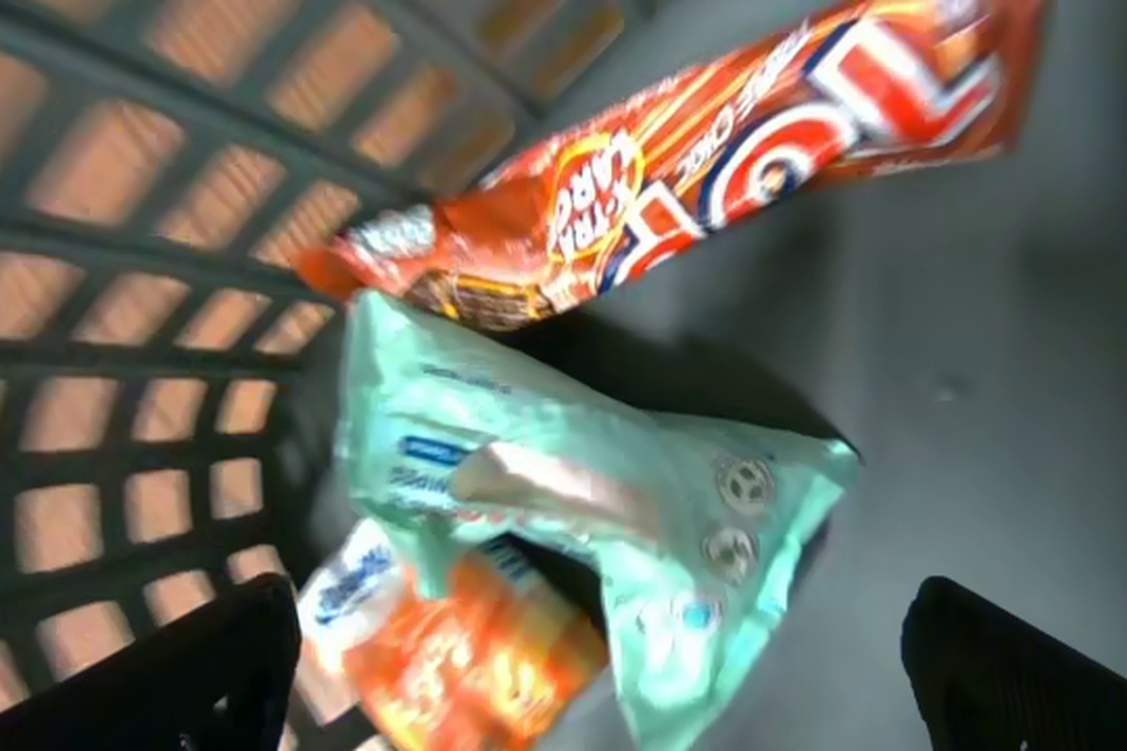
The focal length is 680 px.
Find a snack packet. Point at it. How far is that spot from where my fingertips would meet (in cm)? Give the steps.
Where the fingertips would meet: at (587, 615), depth: about 9.5 cm
Snack packet: at (875, 92), depth: about 12.5 cm
Forward = object depth - fingertip depth = 12.5 - 9.5 = 3.0 cm
Right of the fingertips: about 5.3 cm
Down from the fingertips: about -8.6 cm
Total distance = sqrt(forward^2 + right^2 + down^2) = sqrt(3.0^2 + 5.3^2 + (-8.6)^2) = 10.5 cm
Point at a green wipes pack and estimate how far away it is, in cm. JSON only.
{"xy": [445, 430], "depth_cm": 15.5}
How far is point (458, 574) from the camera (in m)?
0.169
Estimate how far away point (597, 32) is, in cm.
17.0
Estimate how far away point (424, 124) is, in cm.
15.9
